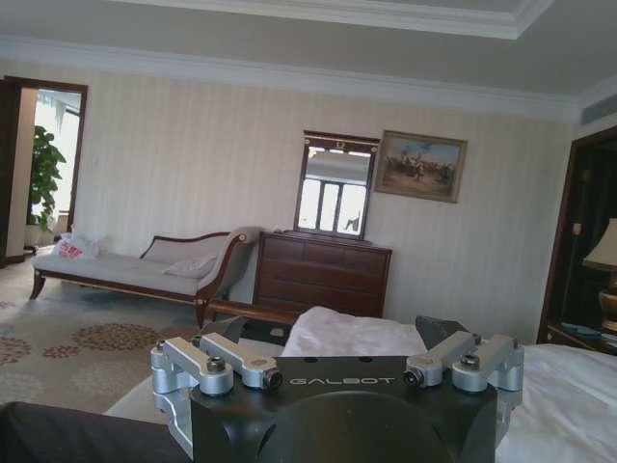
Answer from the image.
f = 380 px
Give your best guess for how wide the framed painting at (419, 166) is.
I'd say 78.8 cm.

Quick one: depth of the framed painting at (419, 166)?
Estimated at 356.9 cm.

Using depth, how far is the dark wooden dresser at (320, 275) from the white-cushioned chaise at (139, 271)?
I get 151.1 cm.

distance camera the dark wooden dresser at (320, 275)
It's 324.3 cm away.

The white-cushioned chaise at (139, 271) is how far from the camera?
The camera is 315.4 cm from the white-cushioned chaise at (139, 271).

